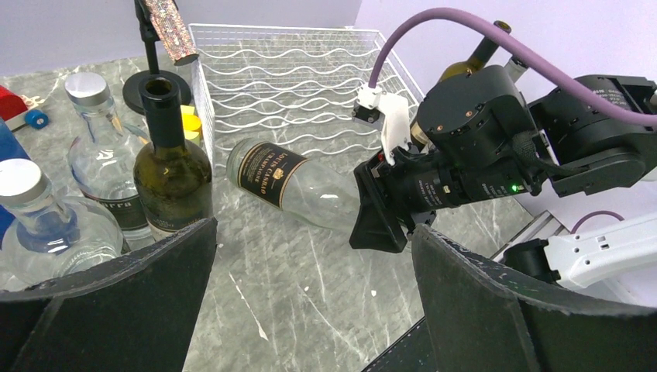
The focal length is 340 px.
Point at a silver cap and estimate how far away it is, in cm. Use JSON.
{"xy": [85, 84], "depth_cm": 30.1}
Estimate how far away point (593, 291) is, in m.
0.640
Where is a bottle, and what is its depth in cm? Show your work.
Location: (172, 164)
Edge pixels: (135, 164), (195, 144)
Span in pixels = sqrt((195 - 135)^2 + (164 - 144)^2) = 63 px
Actual span ≈ 5.7 cm
Distance = focal length * actual span / span in pixels = 340 * 5.7 / 63 = 30.8 cm
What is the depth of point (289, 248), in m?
0.525
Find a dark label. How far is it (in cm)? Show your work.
Location: (270, 163)
Edge pixels: (256, 195), (281, 148)
Span in pixels = sqrt((281 - 256)^2 + (195 - 148)^2) = 53 px
Actual span ≈ 7.0 cm
Distance = focal length * actual span / span in pixels = 340 * 7.0 / 53 = 44.9 cm
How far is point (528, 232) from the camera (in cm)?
68.3
